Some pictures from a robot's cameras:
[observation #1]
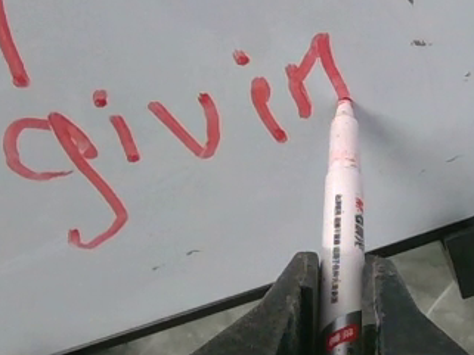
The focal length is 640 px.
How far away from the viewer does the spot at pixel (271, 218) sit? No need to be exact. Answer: I'd say 207 mm.
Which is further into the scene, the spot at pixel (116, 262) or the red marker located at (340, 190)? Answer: The spot at pixel (116, 262) lies farther out.
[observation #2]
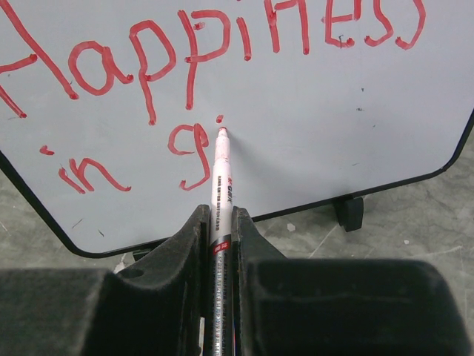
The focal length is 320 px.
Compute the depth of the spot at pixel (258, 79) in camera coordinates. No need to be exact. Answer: Around 172 mm.
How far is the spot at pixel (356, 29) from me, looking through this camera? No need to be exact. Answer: About 164 mm.
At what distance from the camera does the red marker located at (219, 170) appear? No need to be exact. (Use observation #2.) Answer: The camera is 159 mm from the red marker located at (219, 170).
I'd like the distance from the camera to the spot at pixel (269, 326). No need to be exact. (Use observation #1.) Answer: The depth is 105 mm.
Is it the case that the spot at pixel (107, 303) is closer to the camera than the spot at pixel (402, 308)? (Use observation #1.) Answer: no
